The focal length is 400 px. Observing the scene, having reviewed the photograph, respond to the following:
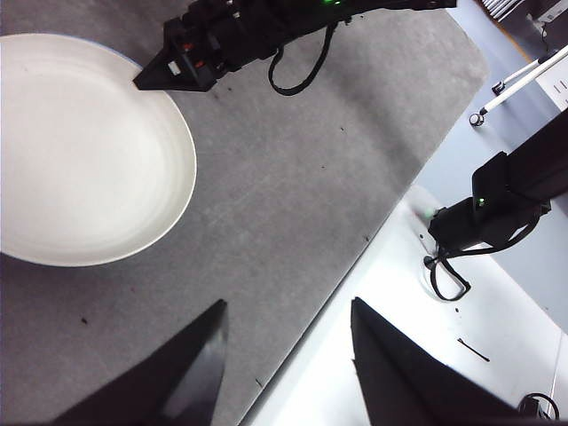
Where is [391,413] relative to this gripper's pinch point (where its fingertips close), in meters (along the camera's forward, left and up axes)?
(-0.038, -0.020, -0.013)

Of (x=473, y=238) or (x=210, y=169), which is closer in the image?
(x=210, y=169)

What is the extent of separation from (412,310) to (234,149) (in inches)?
11.36

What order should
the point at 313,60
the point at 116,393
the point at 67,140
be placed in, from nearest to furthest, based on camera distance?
1. the point at 116,393
2. the point at 67,140
3. the point at 313,60

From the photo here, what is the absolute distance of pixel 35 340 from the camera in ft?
0.982

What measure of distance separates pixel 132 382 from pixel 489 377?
552mm

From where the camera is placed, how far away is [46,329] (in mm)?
305

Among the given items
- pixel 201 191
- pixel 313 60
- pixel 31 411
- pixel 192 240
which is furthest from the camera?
pixel 313 60

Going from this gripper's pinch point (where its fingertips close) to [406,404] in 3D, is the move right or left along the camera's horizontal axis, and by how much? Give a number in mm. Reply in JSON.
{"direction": "right", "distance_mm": 21}

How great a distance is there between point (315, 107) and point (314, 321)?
0.946 ft

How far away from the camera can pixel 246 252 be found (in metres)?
0.415

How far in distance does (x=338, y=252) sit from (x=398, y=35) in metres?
0.474

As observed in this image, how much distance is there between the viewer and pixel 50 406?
0.289 metres

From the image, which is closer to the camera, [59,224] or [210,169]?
[59,224]

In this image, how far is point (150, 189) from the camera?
365 millimetres

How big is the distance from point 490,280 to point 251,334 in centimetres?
38.9

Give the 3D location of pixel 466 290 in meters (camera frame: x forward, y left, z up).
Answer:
(0.554, -0.240, -0.106)

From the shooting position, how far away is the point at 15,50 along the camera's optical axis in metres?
0.320

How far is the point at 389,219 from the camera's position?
538 millimetres

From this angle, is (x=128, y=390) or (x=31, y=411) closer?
(x=128, y=390)

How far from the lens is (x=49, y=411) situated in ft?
0.945

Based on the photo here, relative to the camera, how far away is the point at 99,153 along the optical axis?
1.162ft

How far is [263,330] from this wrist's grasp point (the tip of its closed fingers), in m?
0.283

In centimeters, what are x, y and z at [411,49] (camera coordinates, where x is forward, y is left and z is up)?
(74.0, -22.0, 30.1)

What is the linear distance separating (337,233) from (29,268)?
0.311m

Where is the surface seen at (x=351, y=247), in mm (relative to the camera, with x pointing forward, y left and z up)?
(488, -74, -41)

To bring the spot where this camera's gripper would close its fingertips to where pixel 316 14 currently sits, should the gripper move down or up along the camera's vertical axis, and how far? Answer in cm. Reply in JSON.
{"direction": "up", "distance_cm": 19.3}
